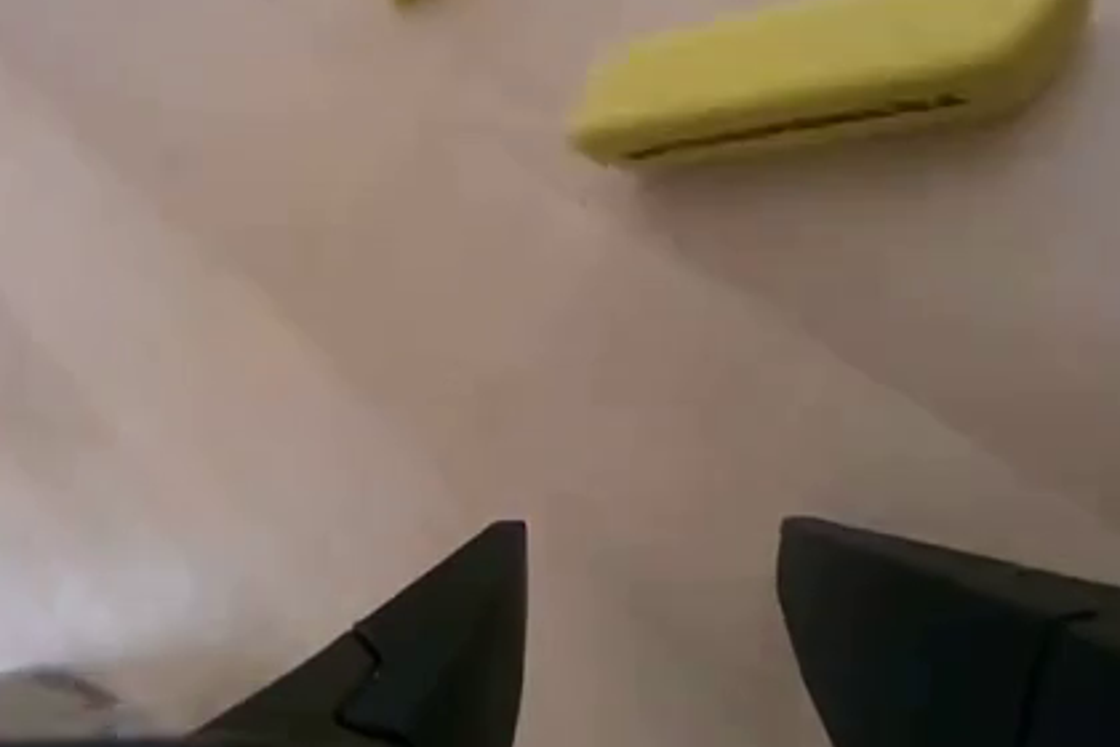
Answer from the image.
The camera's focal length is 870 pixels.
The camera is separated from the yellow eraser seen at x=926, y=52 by 4 inches.
